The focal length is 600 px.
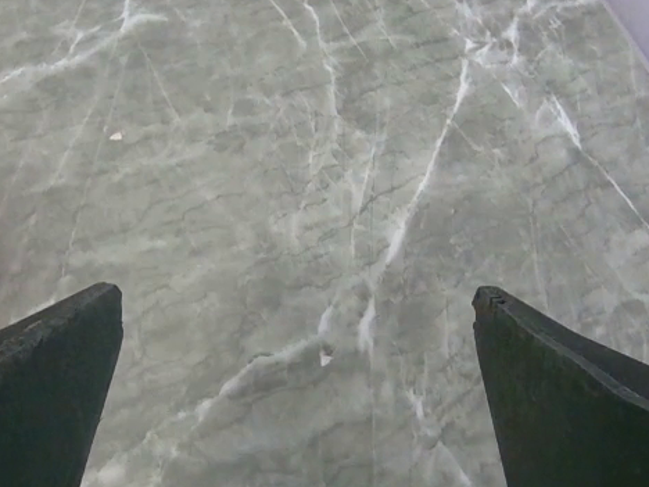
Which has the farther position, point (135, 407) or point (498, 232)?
point (498, 232)

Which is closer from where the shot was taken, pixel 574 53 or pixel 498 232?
pixel 498 232

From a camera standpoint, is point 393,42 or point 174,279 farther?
point 393,42

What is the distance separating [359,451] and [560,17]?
0.252 m

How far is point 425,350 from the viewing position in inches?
8.89

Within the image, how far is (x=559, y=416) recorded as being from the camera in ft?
0.321

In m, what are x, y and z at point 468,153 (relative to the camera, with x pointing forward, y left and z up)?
(0.272, -0.065, 0.041)

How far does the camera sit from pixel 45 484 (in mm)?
110

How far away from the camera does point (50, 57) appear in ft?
0.935

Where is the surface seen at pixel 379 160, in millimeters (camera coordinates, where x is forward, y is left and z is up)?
(267, -24, 37)

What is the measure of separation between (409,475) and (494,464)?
3.0cm

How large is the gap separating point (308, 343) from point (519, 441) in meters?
0.115

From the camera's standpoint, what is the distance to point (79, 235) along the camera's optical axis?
0.787 ft

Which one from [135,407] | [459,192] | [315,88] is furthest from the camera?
[315,88]

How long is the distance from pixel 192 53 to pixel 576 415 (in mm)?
254

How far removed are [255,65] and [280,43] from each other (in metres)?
0.020

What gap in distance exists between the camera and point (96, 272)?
0.763 ft

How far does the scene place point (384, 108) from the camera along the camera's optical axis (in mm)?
281

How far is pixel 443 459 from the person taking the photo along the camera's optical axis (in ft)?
0.680

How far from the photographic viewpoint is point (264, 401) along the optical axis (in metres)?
0.213

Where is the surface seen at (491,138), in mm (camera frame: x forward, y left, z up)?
(277, -77, 49)

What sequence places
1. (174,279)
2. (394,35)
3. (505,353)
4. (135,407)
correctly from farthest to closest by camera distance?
(394,35)
(174,279)
(135,407)
(505,353)

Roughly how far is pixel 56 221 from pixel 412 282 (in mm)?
145
